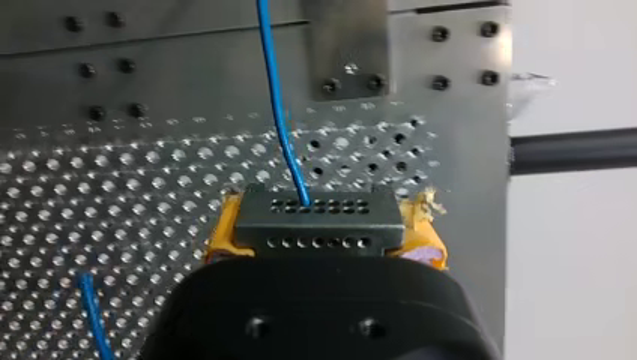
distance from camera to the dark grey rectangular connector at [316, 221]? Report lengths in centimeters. 12.1
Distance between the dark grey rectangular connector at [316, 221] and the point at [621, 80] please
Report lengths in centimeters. 30.9
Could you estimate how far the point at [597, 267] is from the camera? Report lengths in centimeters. 38.1
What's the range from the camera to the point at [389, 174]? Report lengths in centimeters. 31.8
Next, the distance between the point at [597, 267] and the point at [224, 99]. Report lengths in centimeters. 33.5
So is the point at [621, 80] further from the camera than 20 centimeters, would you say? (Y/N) Y
